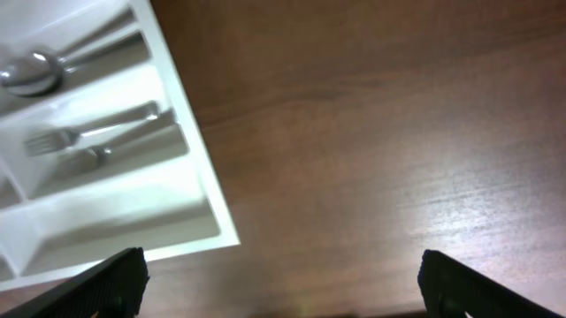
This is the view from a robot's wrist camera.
(1) The fork handle at 146,111, relative to the gripper: left side or right side?
Solution: Pretty sure it's left.
(2) How far in front of the end effector tip, along its axis, is the metal fork at 49,140? (in meters)
Solution: Estimated 0.288 m.
(3) Is it a move to the right to line the TCP up with the metal fork at 49,140? Reply YES or NO.
Solution: NO
(4) The fork handle at 146,111: how far in front of the fingers, along the direction the hand points? (in meters)
Solution: 0.275 m from the fingertips.
